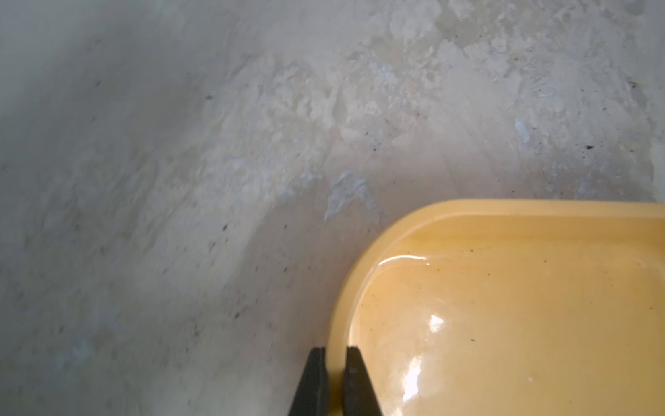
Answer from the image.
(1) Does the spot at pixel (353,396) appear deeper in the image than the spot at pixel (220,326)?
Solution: No.
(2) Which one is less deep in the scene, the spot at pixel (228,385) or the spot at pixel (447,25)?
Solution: The spot at pixel (228,385).
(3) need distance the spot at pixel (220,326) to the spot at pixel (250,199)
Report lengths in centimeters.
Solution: 6 cm.
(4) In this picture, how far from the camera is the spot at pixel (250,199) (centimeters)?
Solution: 15 cm.
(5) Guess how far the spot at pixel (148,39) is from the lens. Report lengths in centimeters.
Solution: 16 cm.
